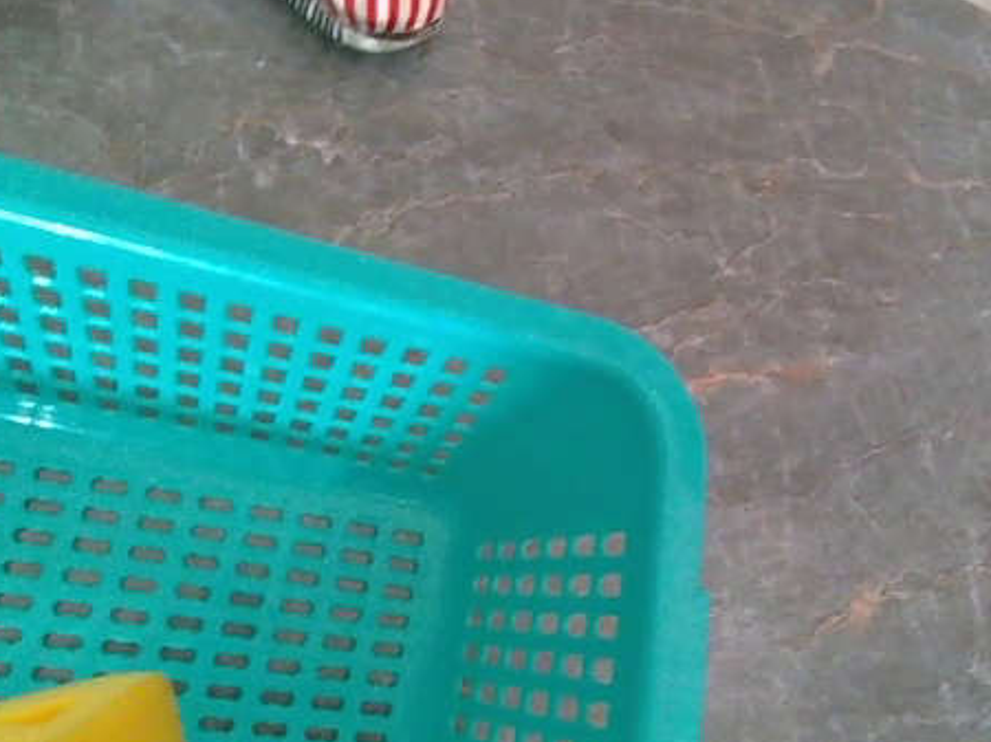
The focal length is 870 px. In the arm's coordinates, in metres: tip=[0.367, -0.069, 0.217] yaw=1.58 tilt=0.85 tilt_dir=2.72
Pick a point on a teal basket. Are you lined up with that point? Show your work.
Teal basket: at (375, 500)
Going straight down, the gripper lands at: (334, 659)
Gap right in the image ≈ 0.008 m
Gap up in the image ≈ 0.050 m
Image right, in the arm's axes = (cos(yaw), sin(yaw)) = (cos(1.58), sin(1.58)) = (-0.009, 1.000)
Image up, in the arm's axes = (-sin(yaw), cos(yaw)) = (-1.000, -0.009)
Move = gap right * image right + gap up * image up = 0.008 * (-0.009, 1.000) + 0.050 * (-1.000, -0.009) = (-0.050, 0.008) m
Goal = tip + move = (0.367, -0.069) + (-0.050, 0.008) = (0.317, -0.061) m
Length of the move = sqrt((-0.050)^2 + 0.008^2) = 0.051 m
Lined up (within 0.02 m)? 0.051 >= 0.02, so no
